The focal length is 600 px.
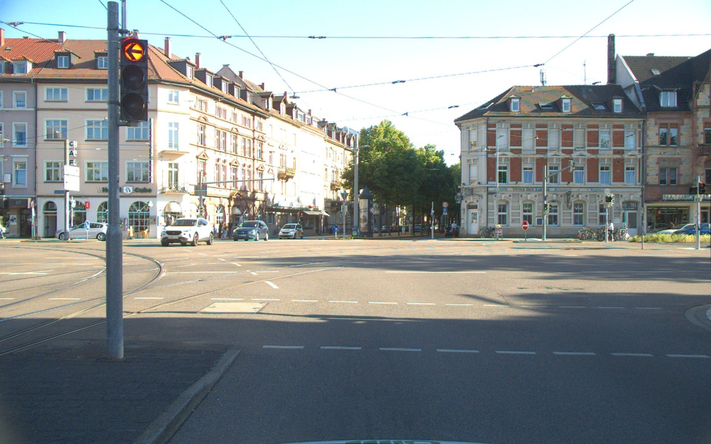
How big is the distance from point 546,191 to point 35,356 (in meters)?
56.1

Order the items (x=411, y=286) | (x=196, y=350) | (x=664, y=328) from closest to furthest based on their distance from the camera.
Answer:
(x=196, y=350), (x=664, y=328), (x=411, y=286)

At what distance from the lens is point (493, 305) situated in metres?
10.5

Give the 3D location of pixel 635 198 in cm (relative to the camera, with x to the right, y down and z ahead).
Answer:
(2671, -182, 5817)

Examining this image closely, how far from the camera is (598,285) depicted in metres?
14.0

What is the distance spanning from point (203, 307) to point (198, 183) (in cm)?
5013

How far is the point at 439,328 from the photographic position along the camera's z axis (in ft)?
27.7

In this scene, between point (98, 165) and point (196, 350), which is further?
point (98, 165)

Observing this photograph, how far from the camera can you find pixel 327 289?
491 inches

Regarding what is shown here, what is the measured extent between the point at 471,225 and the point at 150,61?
54.9m

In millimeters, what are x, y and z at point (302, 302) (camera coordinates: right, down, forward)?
(-1023, 1396, 10351)

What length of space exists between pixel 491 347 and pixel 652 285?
28.4ft

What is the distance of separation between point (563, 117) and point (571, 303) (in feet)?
164

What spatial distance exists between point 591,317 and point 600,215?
187ft

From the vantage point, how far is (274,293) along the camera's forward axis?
11.7 metres

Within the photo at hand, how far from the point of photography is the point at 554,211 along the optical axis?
5831 centimetres

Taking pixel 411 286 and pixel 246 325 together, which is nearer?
pixel 246 325

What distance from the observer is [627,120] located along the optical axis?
2292 inches

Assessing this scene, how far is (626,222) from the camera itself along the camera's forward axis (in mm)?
58415

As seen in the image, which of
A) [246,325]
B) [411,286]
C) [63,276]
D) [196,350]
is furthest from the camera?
[63,276]

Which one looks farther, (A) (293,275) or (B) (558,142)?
(B) (558,142)

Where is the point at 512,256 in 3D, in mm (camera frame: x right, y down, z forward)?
(5856, 1433, 23190)

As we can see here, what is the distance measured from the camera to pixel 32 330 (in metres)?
7.65
